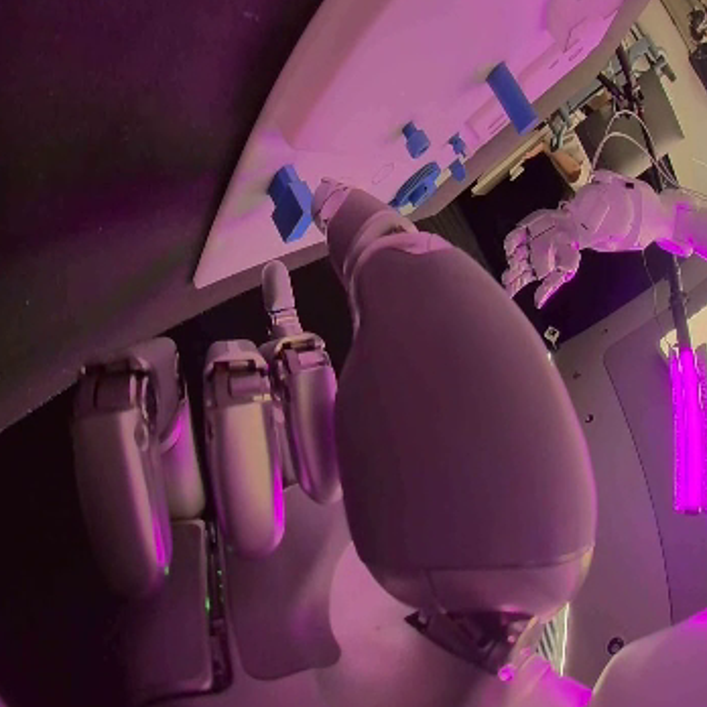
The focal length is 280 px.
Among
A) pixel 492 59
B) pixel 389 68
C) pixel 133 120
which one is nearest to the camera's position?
pixel 133 120

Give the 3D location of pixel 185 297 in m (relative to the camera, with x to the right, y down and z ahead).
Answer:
(-0.125, -0.031, 0.179)

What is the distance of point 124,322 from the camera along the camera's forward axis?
5.59 inches

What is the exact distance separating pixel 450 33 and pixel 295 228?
9.9 cm

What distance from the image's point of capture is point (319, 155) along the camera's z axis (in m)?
0.130

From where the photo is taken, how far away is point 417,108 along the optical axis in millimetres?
120

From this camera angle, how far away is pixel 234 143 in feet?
0.312

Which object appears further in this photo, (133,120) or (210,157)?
(210,157)

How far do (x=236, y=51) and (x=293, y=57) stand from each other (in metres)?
0.021

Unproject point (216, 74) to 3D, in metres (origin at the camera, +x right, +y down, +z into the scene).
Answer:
(-0.046, -0.071, 0.063)

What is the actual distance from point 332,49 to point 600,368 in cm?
267.0

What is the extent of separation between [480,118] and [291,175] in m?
0.211

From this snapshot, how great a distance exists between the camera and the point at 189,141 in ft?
0.258

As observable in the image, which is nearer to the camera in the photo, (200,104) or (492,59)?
(200,104)

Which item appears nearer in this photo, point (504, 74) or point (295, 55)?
point (295, 55)

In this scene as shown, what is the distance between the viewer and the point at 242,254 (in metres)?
0.175

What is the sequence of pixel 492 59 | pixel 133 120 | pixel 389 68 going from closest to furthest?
pixel 133 120, pixel 389 68, pixel 492 59

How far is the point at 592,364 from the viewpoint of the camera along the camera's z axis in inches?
72.50

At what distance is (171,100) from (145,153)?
2.0cm

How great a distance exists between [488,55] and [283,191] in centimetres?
12.9

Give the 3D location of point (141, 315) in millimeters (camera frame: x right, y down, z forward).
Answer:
(-144, -17, 151)

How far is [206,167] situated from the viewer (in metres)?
0.096

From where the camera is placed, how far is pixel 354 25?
60mm
